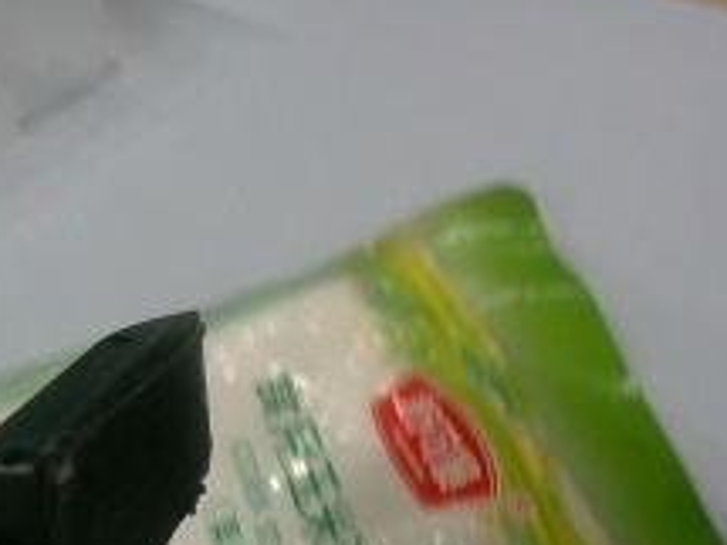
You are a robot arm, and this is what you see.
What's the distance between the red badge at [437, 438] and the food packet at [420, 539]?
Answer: 24 mm.
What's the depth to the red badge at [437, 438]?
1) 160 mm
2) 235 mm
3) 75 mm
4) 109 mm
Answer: 1)
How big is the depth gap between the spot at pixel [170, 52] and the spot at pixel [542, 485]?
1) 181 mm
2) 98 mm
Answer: 1)
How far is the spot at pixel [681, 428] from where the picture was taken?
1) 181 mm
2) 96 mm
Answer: 1)
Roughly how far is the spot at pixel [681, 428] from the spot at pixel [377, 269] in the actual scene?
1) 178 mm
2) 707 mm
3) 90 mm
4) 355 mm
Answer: 3)
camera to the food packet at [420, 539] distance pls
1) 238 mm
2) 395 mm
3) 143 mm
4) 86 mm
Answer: 3)
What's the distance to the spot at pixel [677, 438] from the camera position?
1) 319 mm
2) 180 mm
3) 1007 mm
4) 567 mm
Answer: 2)
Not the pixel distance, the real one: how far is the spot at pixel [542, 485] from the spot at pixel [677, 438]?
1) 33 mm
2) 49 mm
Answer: 2)
